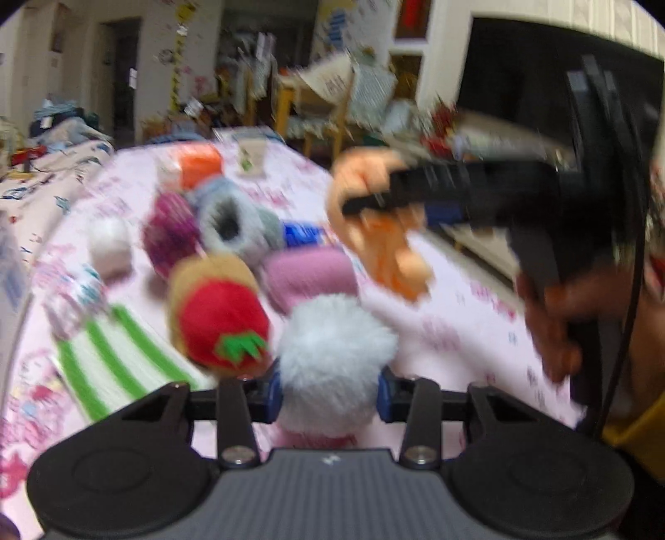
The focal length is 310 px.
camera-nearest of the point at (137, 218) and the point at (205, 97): point at (137, 218)
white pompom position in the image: (333, 353)
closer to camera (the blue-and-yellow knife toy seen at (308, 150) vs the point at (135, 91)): Can't see any blue-and-yellow knife toy
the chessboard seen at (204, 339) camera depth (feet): Not in this picture
